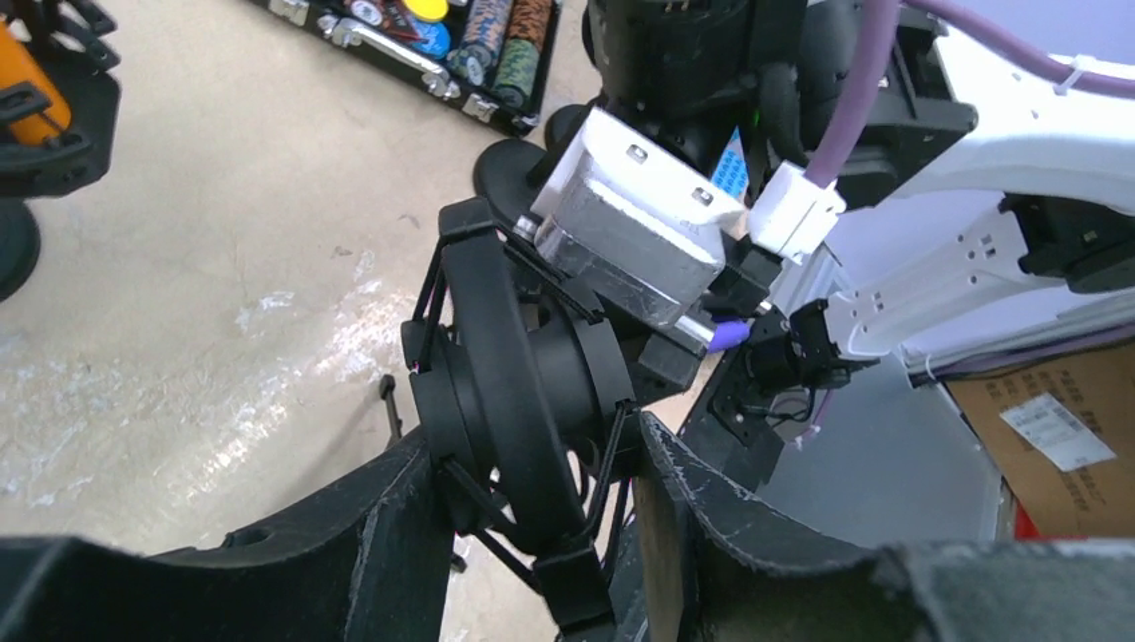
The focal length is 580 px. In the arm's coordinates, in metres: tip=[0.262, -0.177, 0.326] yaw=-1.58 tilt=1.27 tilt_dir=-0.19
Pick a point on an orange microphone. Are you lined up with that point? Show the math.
Orange microphone: pixel (40, 127)
Where the gripper would land if lowered straight down: (545, 420)
Error right in the image ≈ -0.157 m
Error up in the image ≈ 0.122 m
Image right, in the arm's axes = (cos(yaw), sin(yaw)) = (cos(-1.58), sin(-1.58)) = (-0.009, -1.000)
Image up, in the arm's axes = (-sin(yaw), cos(yaw)) = (1.000, -0.009)
Move = error right × image right + error up × image up = -0.157 × (-0.009, -1.000) + 0.122 × (1.000, -0.009) = (0.123, 0.156) m
Goal = tip + move = (0.262, -0.177) + (0.123, 0.156) = (0.385, -0.021) m
Distance to move = √(0.123² + 0.156²) = 0.199 m
Lined up (within 0.02 m)? 0.199 ≥ 0.02, so no
